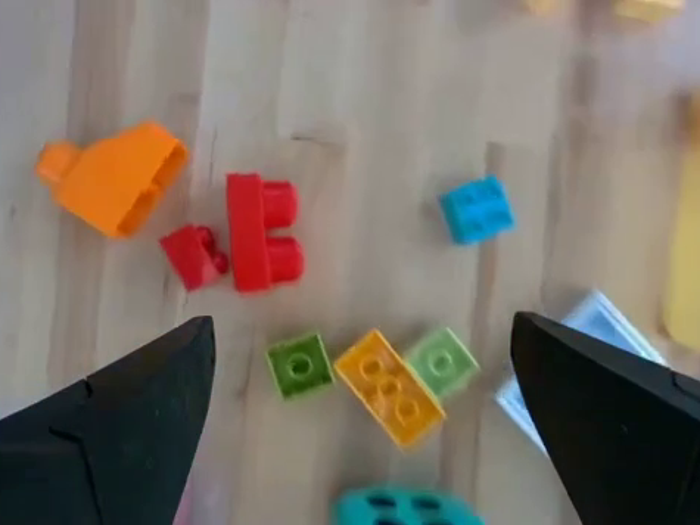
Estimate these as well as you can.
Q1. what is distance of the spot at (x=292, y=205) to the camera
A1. 0.266 meters

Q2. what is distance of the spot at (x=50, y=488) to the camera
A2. 0.051 meters

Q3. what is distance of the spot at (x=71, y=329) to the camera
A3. 0.271 meters

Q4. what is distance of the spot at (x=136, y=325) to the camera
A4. 0.276 meters

